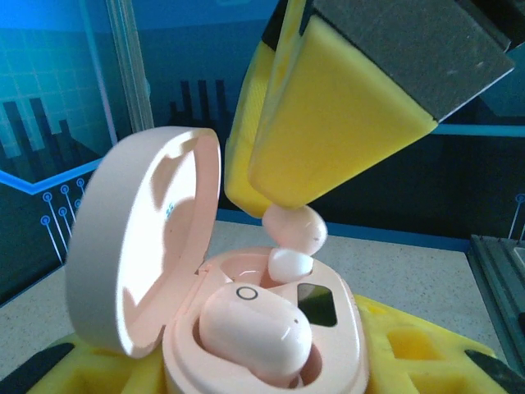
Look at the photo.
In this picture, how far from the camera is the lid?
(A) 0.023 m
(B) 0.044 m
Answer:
B
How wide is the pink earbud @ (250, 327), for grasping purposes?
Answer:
0.015 m
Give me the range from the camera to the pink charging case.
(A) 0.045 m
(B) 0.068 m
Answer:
B
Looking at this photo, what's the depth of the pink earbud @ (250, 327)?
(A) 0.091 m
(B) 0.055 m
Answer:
B
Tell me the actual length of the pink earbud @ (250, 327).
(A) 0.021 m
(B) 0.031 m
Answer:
A
